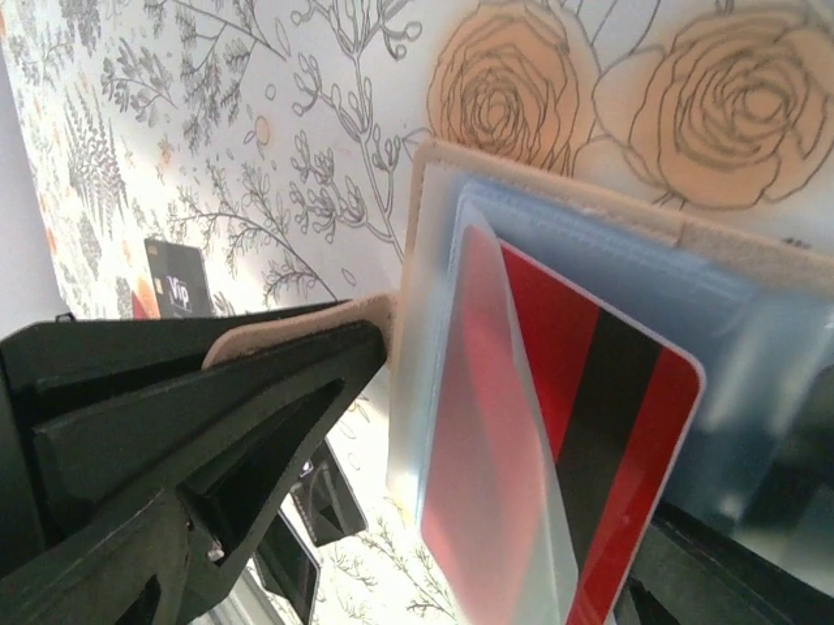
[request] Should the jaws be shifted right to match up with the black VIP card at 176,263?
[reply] no
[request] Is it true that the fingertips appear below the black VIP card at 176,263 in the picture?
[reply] yes
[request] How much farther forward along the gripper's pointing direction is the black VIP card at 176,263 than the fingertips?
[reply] about 18.7 centimeters
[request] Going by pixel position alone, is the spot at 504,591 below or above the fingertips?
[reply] below
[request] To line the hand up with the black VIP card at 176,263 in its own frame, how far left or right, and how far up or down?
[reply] left 11.2 centimeters / down 2.3 centimeters
